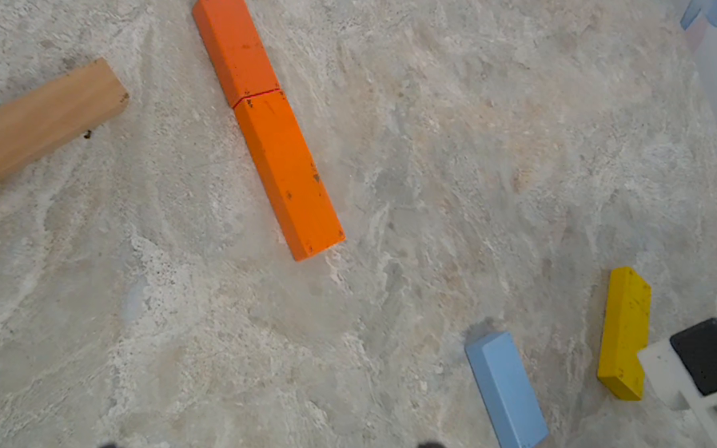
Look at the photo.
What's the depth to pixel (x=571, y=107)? About 0.515 meters.
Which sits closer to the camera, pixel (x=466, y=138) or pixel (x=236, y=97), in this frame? Pixel (x=236, y=97).
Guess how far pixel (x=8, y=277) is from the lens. About 0.211 meters.
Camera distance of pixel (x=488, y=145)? About 0.428 meters.
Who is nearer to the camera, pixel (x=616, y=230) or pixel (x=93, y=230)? Pixel (x=93, y=230).
